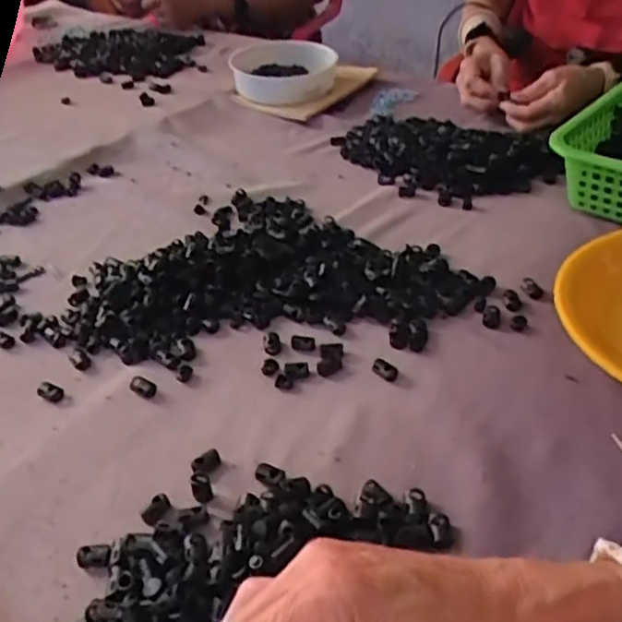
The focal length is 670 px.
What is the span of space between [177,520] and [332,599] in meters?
0.228

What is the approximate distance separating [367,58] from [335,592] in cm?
212.5

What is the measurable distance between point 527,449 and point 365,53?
1.912 m

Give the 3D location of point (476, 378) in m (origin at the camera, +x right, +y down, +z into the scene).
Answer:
(0.130, 0.053, 0.520)

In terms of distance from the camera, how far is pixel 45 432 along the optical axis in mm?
510

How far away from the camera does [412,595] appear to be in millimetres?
228

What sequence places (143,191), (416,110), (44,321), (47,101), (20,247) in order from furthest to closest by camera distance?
(47,101) > (416,110) > (143,191) > (20,247) > (44,321)

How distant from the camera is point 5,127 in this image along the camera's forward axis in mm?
944

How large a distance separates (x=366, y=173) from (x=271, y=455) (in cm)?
43.0

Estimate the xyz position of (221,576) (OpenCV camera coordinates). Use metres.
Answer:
(-0.051, 0.152, 0.382)

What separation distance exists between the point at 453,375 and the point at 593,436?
0.111m

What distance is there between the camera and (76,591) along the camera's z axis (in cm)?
40.1

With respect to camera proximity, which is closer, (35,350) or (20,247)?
(35,350)

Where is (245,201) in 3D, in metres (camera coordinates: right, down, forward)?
(-0.075, -0.126, 0.768)

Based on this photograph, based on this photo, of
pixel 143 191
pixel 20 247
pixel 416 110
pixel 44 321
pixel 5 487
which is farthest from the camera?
pixel 416 110

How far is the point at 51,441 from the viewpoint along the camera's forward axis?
1.642ft

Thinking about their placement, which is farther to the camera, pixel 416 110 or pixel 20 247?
pixel 416 110

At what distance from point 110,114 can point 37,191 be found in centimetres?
20.6

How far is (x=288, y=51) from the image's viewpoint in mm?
1044

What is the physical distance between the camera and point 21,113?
988mm

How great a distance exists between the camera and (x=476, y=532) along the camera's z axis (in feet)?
1.385

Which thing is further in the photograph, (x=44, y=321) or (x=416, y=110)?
(x=416, y=110)

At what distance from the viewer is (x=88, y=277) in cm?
66.9
